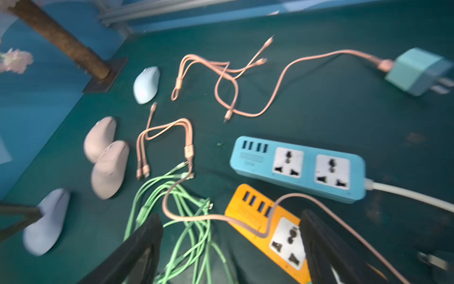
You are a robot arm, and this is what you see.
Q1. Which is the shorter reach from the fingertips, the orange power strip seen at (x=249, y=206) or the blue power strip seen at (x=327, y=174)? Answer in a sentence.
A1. Of the two candidates, the orange power strip seen at (x=249, y=206) and the blue power strip seen at (x=327, y=174), the one nearest the TCP is the orange power strip.

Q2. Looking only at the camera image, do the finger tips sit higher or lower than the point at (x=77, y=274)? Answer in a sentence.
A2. The finger tips are higher in the camera image.

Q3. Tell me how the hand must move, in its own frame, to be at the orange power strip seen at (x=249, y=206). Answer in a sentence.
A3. In the tool frame, the offset from the fingertips to the orange power strip seen at (x=249, y=206) is 2.7 cm right, 8.0 cm down and 8.0 cm forward.

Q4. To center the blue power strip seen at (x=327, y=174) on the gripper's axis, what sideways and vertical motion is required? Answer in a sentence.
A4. Aligning the claw with the blue power strip seen at (x=327, y=174) in the end effector's frame takes 12.0 cm right and 4.0 cm down.

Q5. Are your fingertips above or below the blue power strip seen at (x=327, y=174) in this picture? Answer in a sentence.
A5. The fingertips appear below the blue power strip seen at (x=327, y=174) in the picture.

